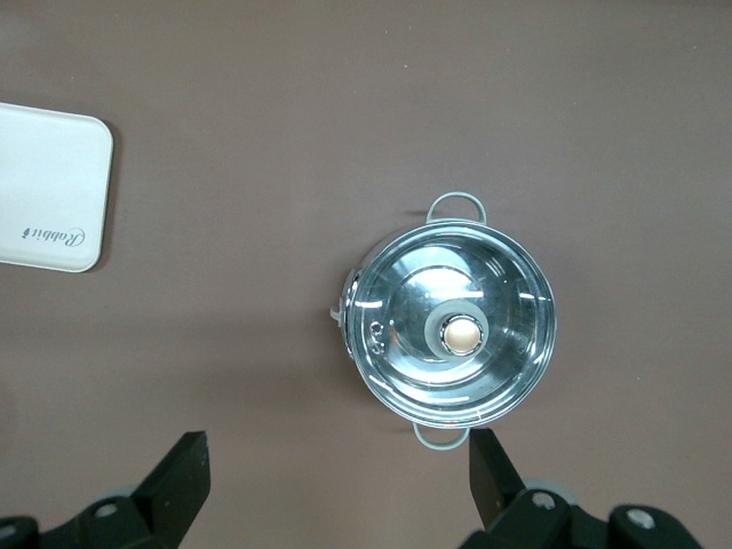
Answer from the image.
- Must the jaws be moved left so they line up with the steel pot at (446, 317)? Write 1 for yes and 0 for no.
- 0
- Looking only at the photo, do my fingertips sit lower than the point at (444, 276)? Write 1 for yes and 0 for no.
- 1.
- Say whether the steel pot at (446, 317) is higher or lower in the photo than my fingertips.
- The steel pot at (446, 317) is higher in the photo.
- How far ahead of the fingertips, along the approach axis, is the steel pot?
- Roughly 30.7 cm ahead of the tips.
